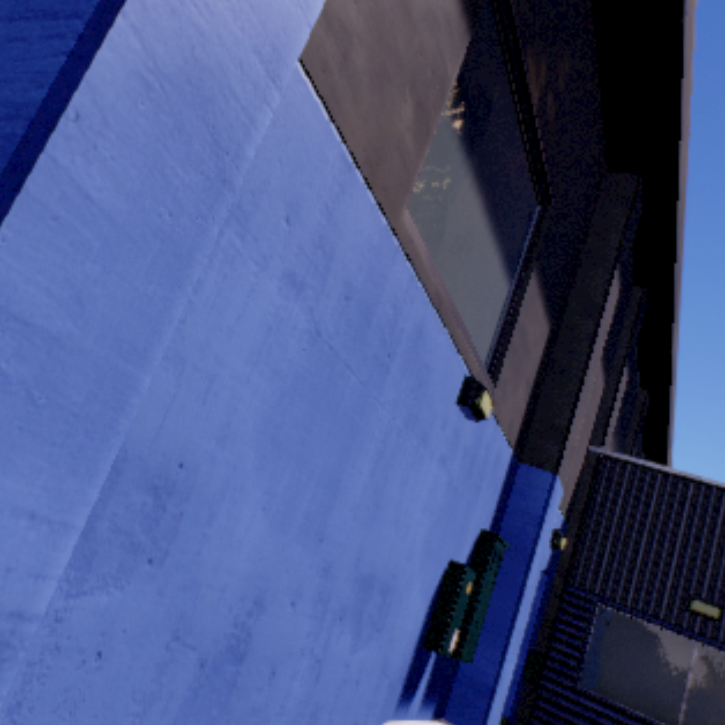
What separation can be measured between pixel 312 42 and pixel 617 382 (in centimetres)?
1270

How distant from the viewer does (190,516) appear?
401cm

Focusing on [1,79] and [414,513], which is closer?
[1,79]

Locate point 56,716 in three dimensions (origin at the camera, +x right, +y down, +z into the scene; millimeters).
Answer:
(-1423, 1635, 3390)

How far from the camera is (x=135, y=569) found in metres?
3.67

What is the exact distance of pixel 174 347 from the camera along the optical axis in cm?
353

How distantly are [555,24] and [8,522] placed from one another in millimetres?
7977

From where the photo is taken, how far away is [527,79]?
7.74m

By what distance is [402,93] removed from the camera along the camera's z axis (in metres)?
5.20

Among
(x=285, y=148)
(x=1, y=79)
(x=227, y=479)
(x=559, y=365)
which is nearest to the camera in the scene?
(x=1, y=79)

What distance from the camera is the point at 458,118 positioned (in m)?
6.62

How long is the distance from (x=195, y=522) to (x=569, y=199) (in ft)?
26.7

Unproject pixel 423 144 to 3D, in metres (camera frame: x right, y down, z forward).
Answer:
(0.45, -1.69, 5.73)

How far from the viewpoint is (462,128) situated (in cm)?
677

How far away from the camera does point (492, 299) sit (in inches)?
347

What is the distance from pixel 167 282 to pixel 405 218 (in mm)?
3376

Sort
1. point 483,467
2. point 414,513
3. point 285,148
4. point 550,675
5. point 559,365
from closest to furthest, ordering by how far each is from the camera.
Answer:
point 285,148 < point 414,513 < point 483,467 < point 559,365 < point 550,675

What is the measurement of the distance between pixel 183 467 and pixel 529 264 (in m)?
6.77

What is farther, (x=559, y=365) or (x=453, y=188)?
(x=559, y=365)

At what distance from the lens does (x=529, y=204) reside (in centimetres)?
937

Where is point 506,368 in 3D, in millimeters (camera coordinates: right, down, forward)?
(1672, 27, 9516)

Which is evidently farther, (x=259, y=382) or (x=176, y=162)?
(x=259, y=382)

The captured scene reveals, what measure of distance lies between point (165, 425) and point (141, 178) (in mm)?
1586
